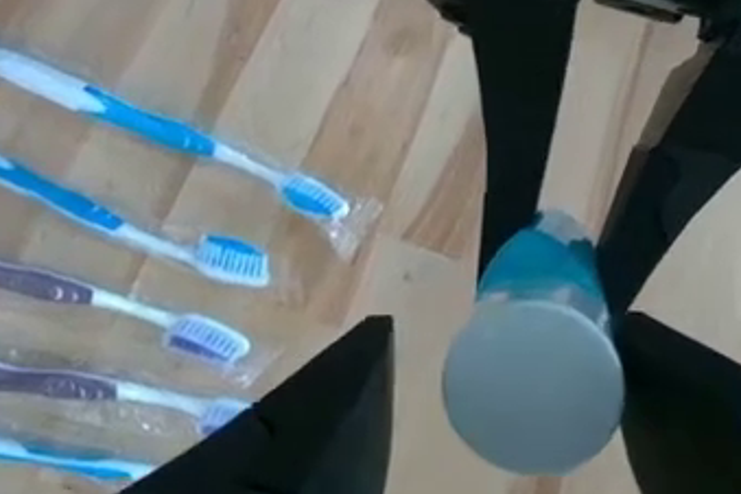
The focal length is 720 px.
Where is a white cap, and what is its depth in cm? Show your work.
Location: (532, 370)
Edges: (444, 386), (621, 386)
Size in the image = 621 - 444 = 177 px
Physical size ≈ 2.3 cm
Depth = focal length · physical size / size in the image = 720 · 2.3 / 177 = 9.4 cm
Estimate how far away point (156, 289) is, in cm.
29.3
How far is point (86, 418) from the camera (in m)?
0.271
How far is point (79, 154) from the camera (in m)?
0.306
